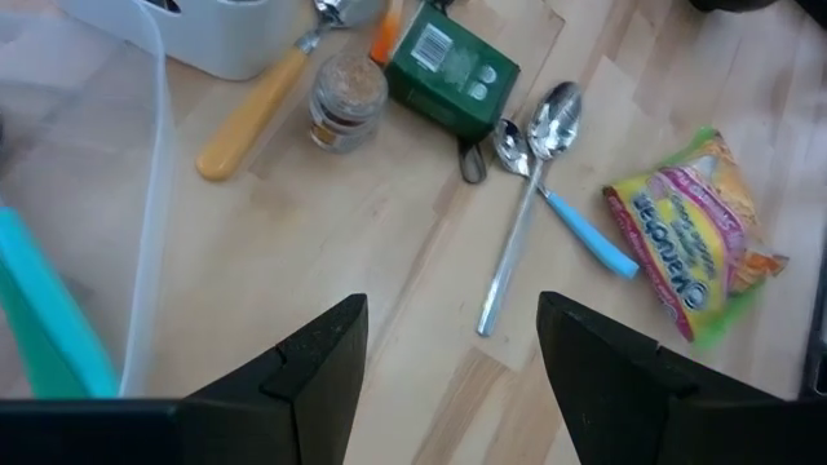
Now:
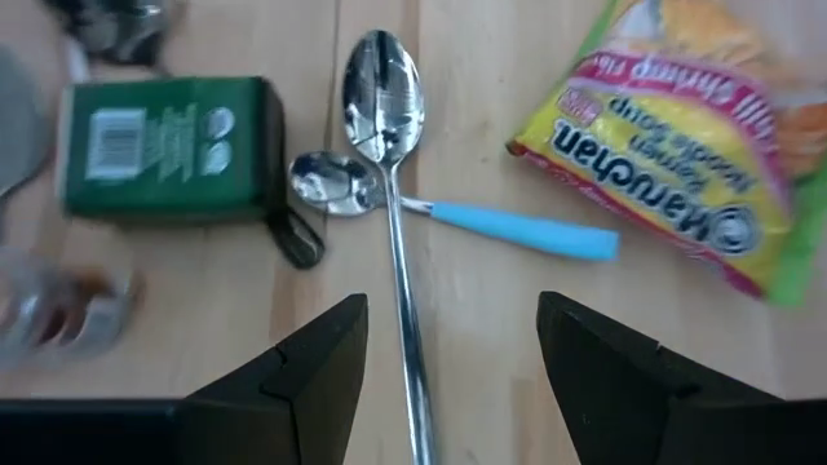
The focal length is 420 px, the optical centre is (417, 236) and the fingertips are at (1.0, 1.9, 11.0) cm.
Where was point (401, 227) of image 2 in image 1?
[531, 194]
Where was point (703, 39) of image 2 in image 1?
[729, 193]
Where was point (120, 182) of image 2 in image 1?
[426, 69]
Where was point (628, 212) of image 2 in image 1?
[648, 258]
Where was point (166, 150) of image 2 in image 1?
[453, 69]
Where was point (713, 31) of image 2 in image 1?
[735, 192]
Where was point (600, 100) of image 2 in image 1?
[668, 191]
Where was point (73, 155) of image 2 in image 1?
[407, 37]
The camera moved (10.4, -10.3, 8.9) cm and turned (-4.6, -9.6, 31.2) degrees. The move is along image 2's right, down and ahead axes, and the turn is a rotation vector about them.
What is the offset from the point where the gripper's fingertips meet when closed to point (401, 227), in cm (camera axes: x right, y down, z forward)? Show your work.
In image 1: (531, 194)
Lens distortion: small
With the camera's turn undone = (531, 194) rotated by (4.6, 9.6, -31.2) degrees = (558, 81)
Parallax in x = 558 - 401 = 157 px
Pixels from centre = 558 - 417 = 141 px
Depth = (focal length · move right - pixels from centre · move ahead) / parallax = (420 · 10.4 - 141 · 8.9) / 157 = (4368 - 1254.9) / 157 = 3113.1 / 157 = 19.8 cm
Right of the camera = (x - centre x) · depth / focal length = (401 - 417) · 19.8 / 420 = -0.8 cm
Down from the camera = (y - centre y) · depth / focal length = (227 - 236) · 19.8 / 420 = -0.4 cm
Offset = (right, down, depth) - fingertips = (-0.8, -0.4, 19.8) - (1.0, 1.9, 11.0) = (-1.8, -2.3, 8.8) cm
Would the fingertips close on that exact spot? no
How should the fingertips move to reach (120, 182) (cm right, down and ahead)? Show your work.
In image 1: (426, 69)
Lens distortion: small
With the camera's turn undone = (426, 69) rotated by (4.6, 9.6, -31.2) degrees = (394, 32)
Parallax in x = 394 - 120 = 274 px
Pixels from centre = 394 - 417 = -23 px
Depth = (focal length · move right - pixels from centre · move ahead) / parallax = (420 · 10.4 - (-23) · 8.9) / 274 = (4368 - (-204.7)) / 274 = 4572.7 / 274 = 16.7 cm
Right of the camera = (x - centre x) · depth / focal length = (120 - 417) · 16.7 / 420 = -11.8 cm
Down from the camera = (y - centre y) · depth / focal length = (182 - 236) · 16.7 / 420 = -2.1 cm
Offset = (right, down, depth) - fingertips = (-11.8, -2.1, 16.7) - (1.0, 1.9, 11.0) = (-12.8, -4.0, 5.7) cm
Would the fingertips close on that exact spot? no
